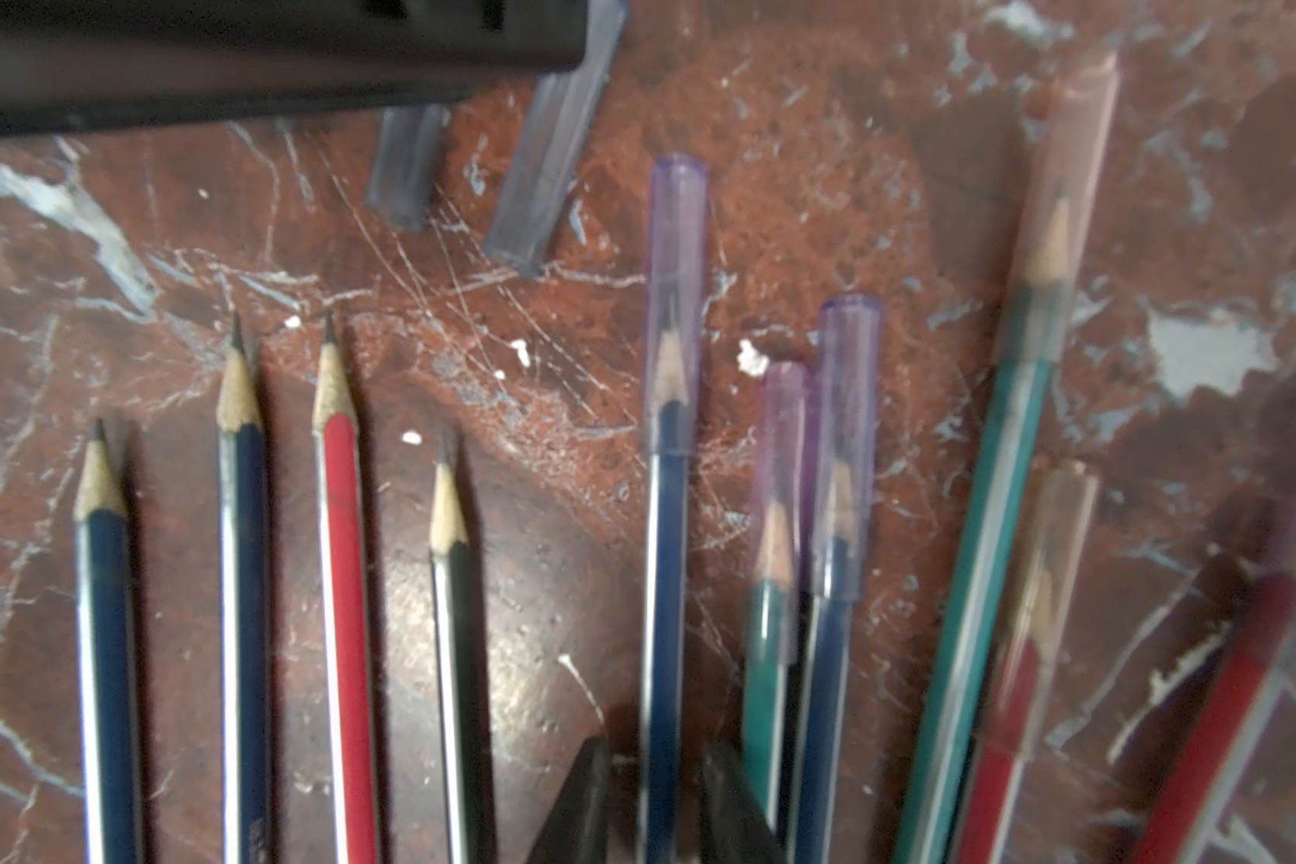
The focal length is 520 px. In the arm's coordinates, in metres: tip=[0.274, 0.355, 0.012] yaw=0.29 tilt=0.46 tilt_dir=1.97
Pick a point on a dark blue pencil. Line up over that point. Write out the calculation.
Dark blue pencil: at (664, 623)
Going straight down, the gripper lands at: (654, 760)
Gap right in the picture: about 0.002 m
Gap up in the picture: about 0.023 m
Picture right, in the arm's axes = (cos(yaw), sin(yaw)) = (cos(0.29), sin(0.29)) = (0.958, 0.286)
Picture up, in the arm's axes = (-sin(yaw), cos(yaw)) = (-0.286, 0.958)
Move = gap right * picture right + gap up * picture up = 0.002 * (0.958, 0.286) + 0.023 * (-0.286, 0.958) = (-0.005, 0.023) m
New position = tip + move = (0.274, 0.355) + (-0.005, 0.023) = (0.269, 0.378) m
Distance to move = sqrt((-0.005)^2 + 0.023^2) = 0.024 m
Lined up already (within 0.02 m)? 0.024 >= 0.02, so no
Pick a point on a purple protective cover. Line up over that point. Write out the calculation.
Purple protective cover: at (678, 263)
Going straight down, the gripper lands at: (654, 760)
Gap right in the picture: about 0.004 m
Gap up in the picture: about 0.082 m
Picture right, in the arm's axes = (cos(yaw), sin(yaw)) = (cos(0.29), sin(0.29)) = (0.958, 0.286)
Picture up, in the arm's axes = (-sin(yaw), cos(yaw)) = (-0.286, 0.958)
Move = gap right * picture right + gap up * picture up = 0.004 * (0.958, 0.286) + 0.082 * (-0.286, 0.958) = (-0.020, 0.080) m
New position = tip + move = (0.274, 0.355) + (-0.020, 0.080) = (0.254, 0.435) m
Distance to move = sqrt((-0.020)^2 + 0.080^2) = 0.082 m
Lined up already (within 0.02 m)? 0.082 >= 0.02, so no
